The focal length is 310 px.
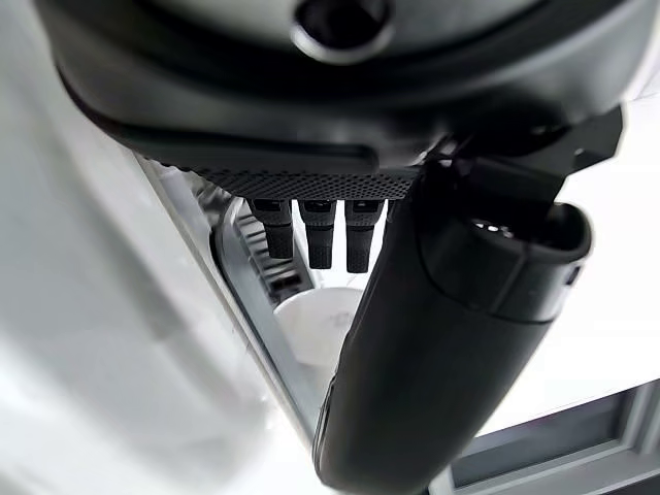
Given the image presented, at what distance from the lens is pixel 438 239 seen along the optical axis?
61mm

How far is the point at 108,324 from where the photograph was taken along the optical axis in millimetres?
110

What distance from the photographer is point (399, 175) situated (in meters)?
0.081

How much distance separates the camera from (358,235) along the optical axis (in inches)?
6.12

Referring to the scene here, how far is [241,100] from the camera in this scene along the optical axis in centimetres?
4.7

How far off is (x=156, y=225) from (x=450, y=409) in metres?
0.105

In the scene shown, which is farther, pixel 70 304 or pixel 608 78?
pixel 70 304

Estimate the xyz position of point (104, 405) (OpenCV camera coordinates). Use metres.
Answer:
(-0.087, 0.052, 0.114)

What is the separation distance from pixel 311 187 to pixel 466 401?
0.068 m

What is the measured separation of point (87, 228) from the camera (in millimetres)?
96

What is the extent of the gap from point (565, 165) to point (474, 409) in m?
0.058

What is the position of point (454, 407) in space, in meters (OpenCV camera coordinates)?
(0.027, 0.036, 0.077)

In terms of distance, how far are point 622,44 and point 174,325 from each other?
0.143 metres

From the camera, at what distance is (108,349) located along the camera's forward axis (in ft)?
0.366

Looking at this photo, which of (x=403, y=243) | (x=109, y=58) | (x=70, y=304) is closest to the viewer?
(x=109, y=58)

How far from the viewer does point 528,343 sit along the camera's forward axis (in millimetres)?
69

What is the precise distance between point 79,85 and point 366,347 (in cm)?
7.6

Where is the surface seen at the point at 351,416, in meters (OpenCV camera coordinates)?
(0.002, 0.045, 0.091)

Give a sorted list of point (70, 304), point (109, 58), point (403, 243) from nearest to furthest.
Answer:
1. point (109, 58)
2. point (403, 243)
3. point (70, 304)

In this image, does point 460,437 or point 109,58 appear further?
point 460,437

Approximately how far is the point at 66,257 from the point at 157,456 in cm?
9.0

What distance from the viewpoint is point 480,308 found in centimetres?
6.2

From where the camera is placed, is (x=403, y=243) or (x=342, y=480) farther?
(x=342, y=480)
